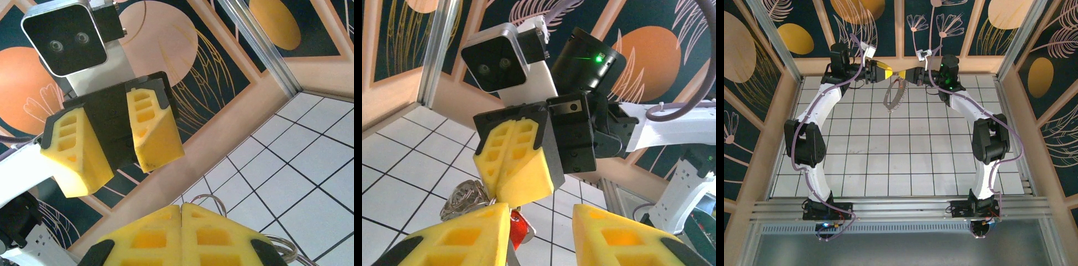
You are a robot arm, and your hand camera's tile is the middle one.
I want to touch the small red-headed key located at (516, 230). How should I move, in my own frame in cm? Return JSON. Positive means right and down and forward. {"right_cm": -1.5, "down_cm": 4.4, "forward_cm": 2.8}
